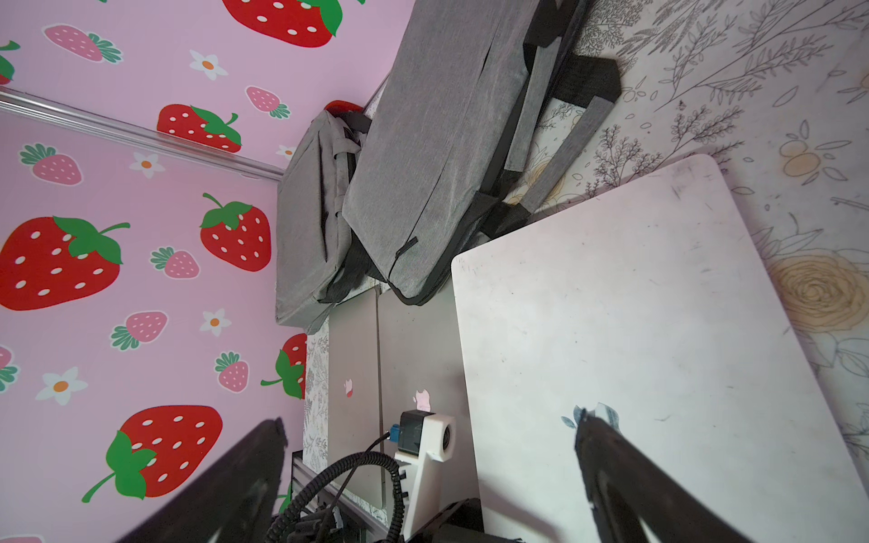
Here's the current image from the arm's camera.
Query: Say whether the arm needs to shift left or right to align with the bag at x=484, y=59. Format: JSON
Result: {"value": "right"}
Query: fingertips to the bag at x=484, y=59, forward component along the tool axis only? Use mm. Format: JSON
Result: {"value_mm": 322}
